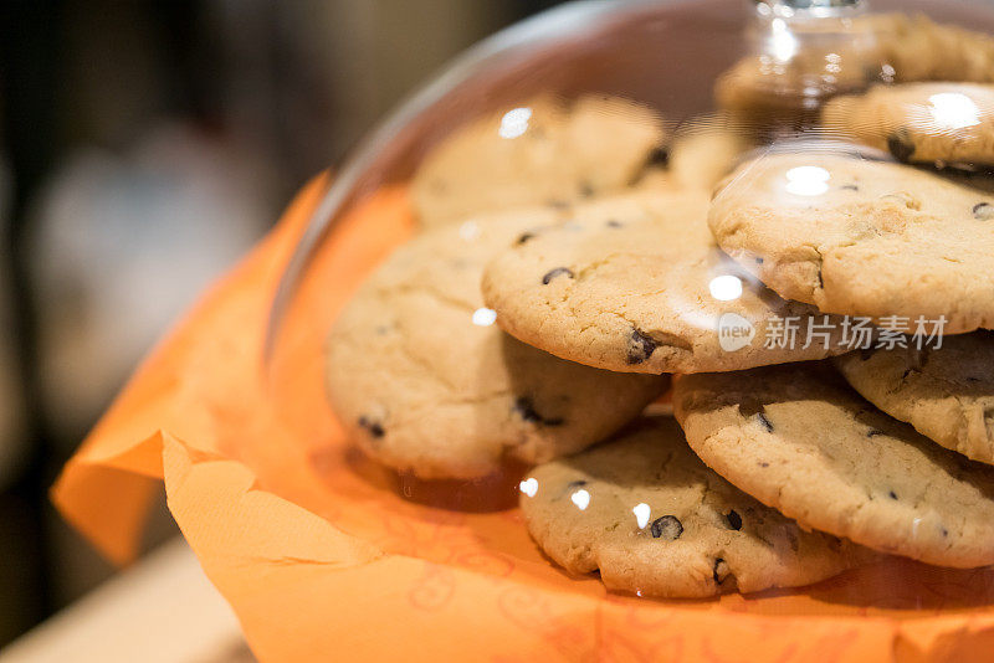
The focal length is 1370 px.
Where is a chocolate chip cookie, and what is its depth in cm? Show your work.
Location: (647, 294)
Endpoints: (488, 265), (839, 329)
Apparent size = √((839 - 488)² + (329 - 265)²) = 357 px
Actual size ≈ 8.3 cm
Depth = focal length × actual size / apparent size = 1370 × 8.3 / 357 = 31.9 cm
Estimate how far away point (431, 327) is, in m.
0.375
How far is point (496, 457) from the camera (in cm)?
34.9
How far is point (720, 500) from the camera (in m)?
0.320
